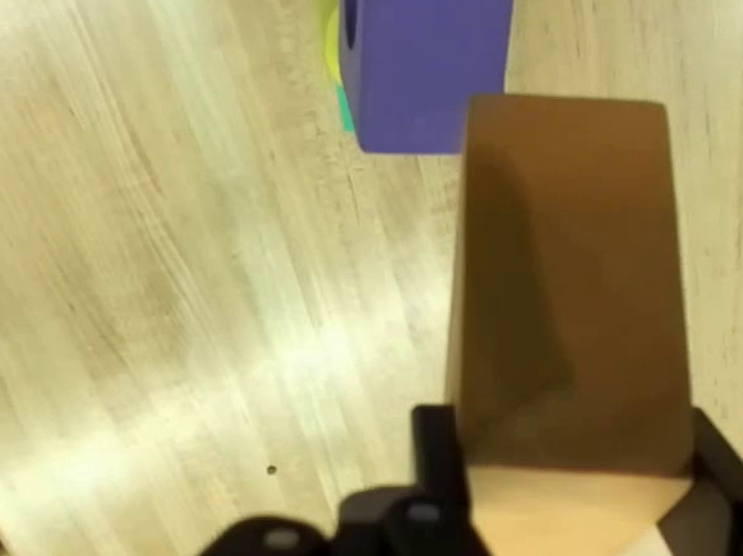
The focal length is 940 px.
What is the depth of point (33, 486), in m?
0.569
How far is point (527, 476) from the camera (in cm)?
15.2
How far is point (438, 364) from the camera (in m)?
0.550
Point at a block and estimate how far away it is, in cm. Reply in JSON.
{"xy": [567, 361], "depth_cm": 15.8}
